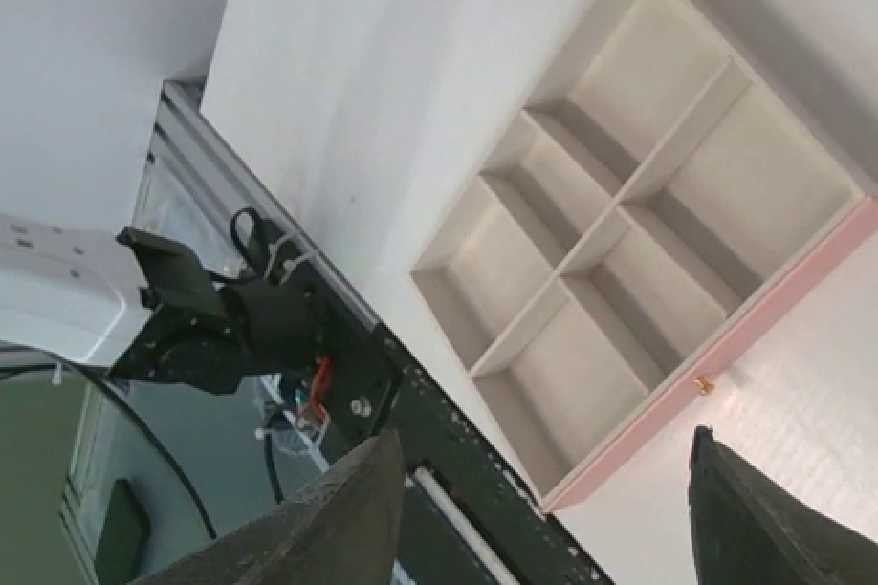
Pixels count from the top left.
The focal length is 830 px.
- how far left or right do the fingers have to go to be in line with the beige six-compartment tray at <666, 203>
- Best guess: 0.056m right.
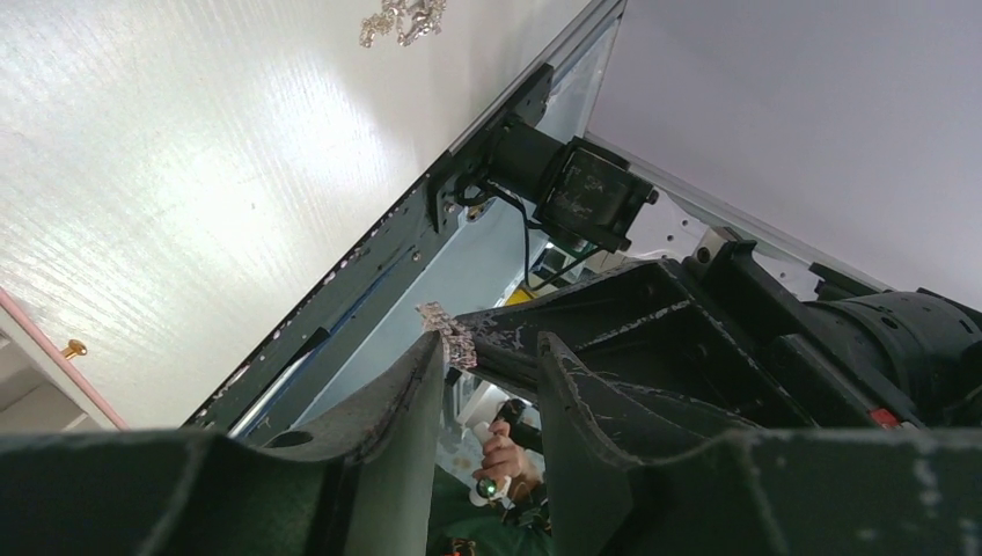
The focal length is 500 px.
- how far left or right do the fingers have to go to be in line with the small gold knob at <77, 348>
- Best guess: 0.156m left.
